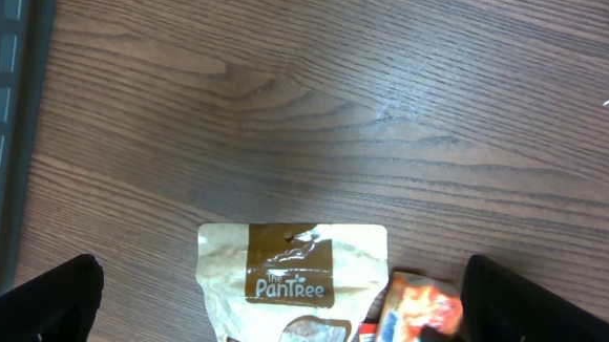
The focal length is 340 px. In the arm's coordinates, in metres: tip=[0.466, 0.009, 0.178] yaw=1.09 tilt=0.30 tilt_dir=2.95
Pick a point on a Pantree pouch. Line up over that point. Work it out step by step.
Pantree pouch: pixel (292, 277)
Spot straight below the gripper: (295, 158)
Error right in the picture ≈ -0.001 m
Error up in the picture ≈ -0.093 m
Picture right, in the arm's axes = (cos(yaw), sin(yaw)) = (cos(1.09), sin(1.09)) = (0.462, 0.887)
Picture up, in the arm's axes = (-sin(yaw), cos(yaw)) = (-0.887, 0.462)
Move = error right × picture right + error up × picture up = -0.001 × (0.462, 0.887) + (-0.093) × (-0.887, 0.462) = (0.082, -0.044) m
Target = tip + move = (0.466, 0.009) + (0.082, -0.044) = (0.548, -0.035) m
Distance to move = √(0.082² + (-0.044)²) = 0.093 m
Lined up before moving (within 0.02 m)? 0.093 ≥ 0.02, so no
